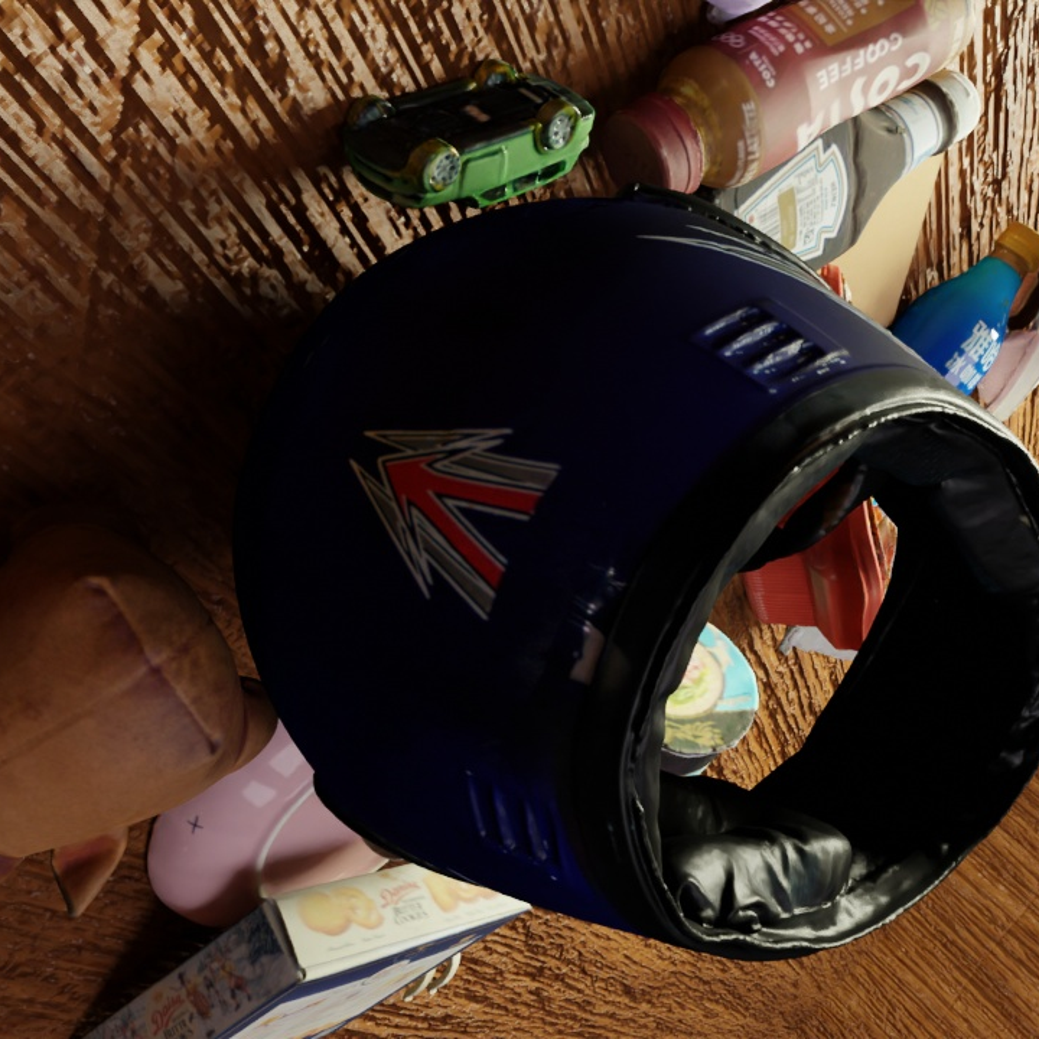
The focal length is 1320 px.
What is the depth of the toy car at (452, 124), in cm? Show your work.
Edges: (354, 175), (589, 103)
Physical span ≈ 8.4 cm
Span in the image = √((589 − 354)² + (175 − 103)²) = 246 px
Distance from the camera = focal length × physical span / span in the image = 1320 × 8.4 / 246 = 45.1 cm
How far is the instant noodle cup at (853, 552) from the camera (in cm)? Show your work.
Edges: (844, 276), (758, 621)
Physical span ≈ 18.6 cm
Span in the image = √((844 − 758)² + (621 − 276)²) = 356 px
Distance from the camera = focal length × physical span / span in the image = 1320 × 18.6 / 356 = 69.0 cm
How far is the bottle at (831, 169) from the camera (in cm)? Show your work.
Edges: (745, 222), (981, 94)
Physical span ≈ 12.5 cm
Span in the image = √((981 − 745)² + (222 − 94)²) = 268 px
Distance from the camera = focal length × physical span / span in the image = 1320 × 12.5 / 268 = 61.6 cm
